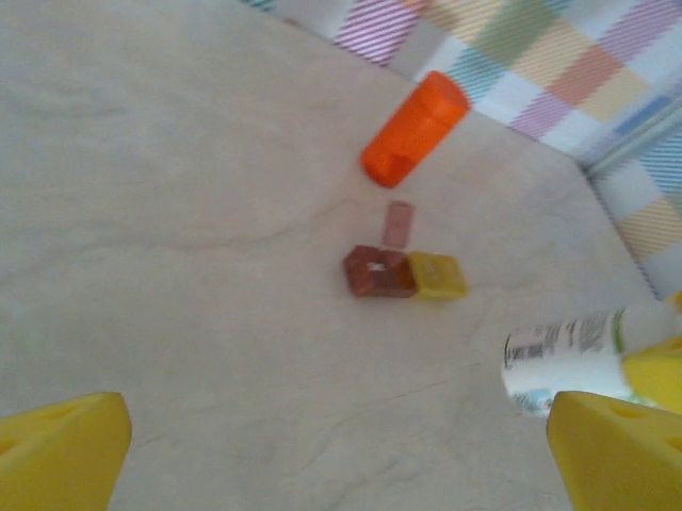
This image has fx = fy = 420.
Question: Would the white bottle at x=565, y=357 sit on the right once the photo is rotated through 180 degrees?
Answer: No

Question: Working leftmost-first in the camera view, which should be grasped before the other, the orange bottle at x=416, y=128 or the white bottle at x=565, y=357?
Answer: The orange bottle

Question: Treated as a south-up map, would the orange bottle at x=416, y=128 lie to the north of the white bottle at x=565, y=357?
Answer: No

